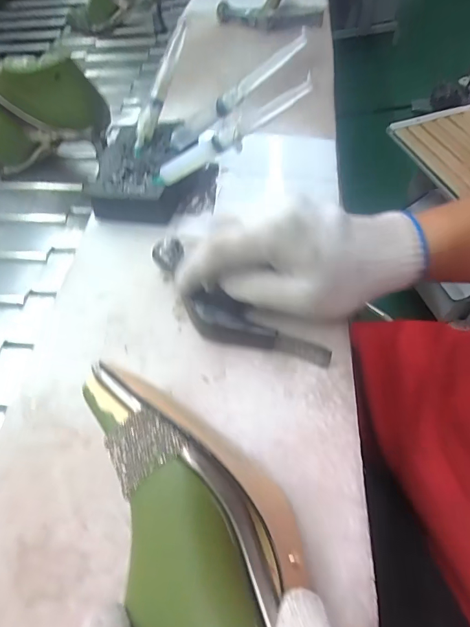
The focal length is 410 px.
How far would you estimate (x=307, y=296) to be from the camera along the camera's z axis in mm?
283

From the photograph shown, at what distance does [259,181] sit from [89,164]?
26.7cm

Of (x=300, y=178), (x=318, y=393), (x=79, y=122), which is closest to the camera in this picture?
(x=318, y=393)

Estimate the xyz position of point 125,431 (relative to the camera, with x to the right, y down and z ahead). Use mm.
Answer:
(-54, 58, 201)

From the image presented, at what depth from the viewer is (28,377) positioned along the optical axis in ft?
1.017

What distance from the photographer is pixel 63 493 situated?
0.855 feet

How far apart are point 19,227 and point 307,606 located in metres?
0.511

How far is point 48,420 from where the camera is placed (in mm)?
288

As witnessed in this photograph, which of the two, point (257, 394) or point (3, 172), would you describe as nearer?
point (257, 394)

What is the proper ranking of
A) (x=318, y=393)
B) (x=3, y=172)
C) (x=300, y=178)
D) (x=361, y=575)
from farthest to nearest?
(x=3, y=172)
(x=300, y=178)
(x=318, y=393)
(x=361, y=575)

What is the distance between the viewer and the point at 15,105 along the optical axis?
1.587 feet

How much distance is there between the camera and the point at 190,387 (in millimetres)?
298

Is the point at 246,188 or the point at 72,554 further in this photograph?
the point at 246,188

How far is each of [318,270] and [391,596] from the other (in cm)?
38.6

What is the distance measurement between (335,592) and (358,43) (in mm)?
2663

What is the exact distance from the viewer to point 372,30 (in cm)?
220.8

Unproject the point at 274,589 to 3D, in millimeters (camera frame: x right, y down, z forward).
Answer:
(18, 124, 184)

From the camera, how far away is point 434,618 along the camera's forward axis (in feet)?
1.368

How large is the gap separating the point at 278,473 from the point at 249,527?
0.242 ft

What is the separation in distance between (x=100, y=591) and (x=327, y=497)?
141 mm

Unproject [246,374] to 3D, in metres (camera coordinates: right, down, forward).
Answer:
(0.008, 0.045, 0.302)

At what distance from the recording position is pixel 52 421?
28.7 centimetres

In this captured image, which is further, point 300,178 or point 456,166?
point 456,166
